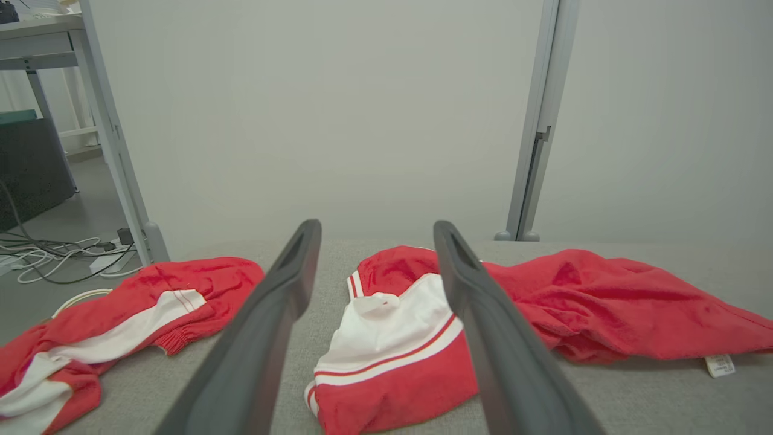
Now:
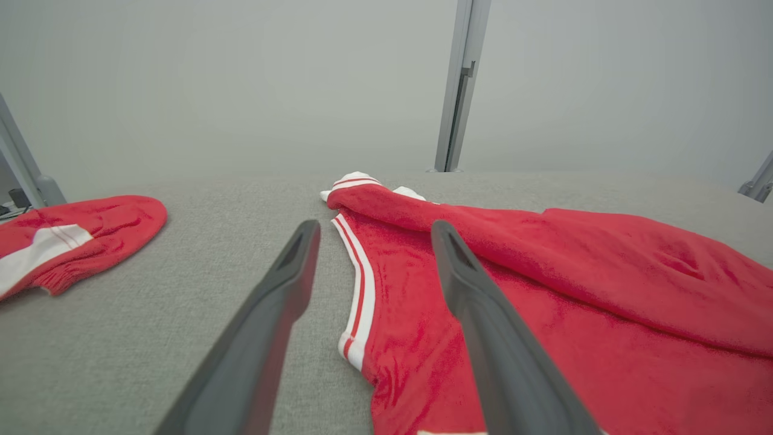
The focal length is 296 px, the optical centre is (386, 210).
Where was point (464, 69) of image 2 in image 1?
[538, 133]
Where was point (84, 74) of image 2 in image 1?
[197, 140]
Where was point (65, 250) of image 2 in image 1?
[183, 313]
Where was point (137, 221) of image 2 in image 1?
[240, 284]
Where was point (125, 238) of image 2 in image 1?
[230, 302]
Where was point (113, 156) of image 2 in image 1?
[211, 208]
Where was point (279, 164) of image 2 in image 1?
[352, 221]
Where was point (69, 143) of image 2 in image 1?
[177, 195]
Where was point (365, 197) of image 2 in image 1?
hidden
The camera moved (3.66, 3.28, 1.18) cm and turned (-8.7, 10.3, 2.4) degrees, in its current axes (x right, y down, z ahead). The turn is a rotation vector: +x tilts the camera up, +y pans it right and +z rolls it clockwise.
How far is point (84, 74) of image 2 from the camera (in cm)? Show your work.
Same point in image 1: (197, 140)
Lens distortion: too large to triangulate
Depth by eye ≈ 56.6 cm
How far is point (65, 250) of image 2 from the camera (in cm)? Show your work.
Same point in image 1: (183, 313)
Lens distortion: too large to triangulate
Depth by eye ≈ 23.5 cm
